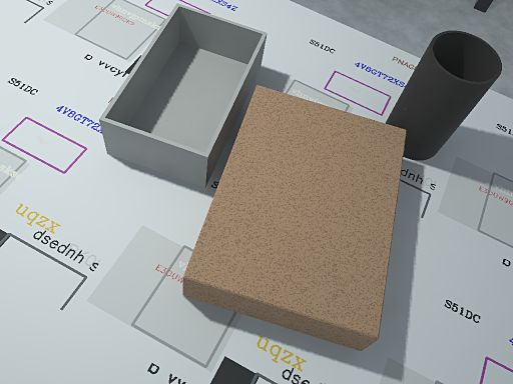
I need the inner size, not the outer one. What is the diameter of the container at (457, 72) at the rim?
43 millimeters
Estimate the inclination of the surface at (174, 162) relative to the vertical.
0°
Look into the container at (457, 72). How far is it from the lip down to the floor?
82 millimeters
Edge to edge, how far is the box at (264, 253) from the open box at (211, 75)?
8 millimeters
